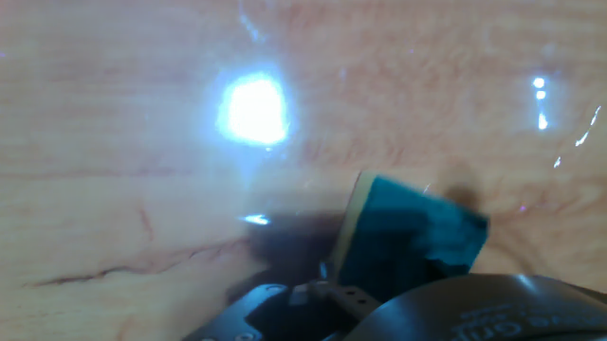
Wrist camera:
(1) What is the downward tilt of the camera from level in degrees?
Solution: 84°.
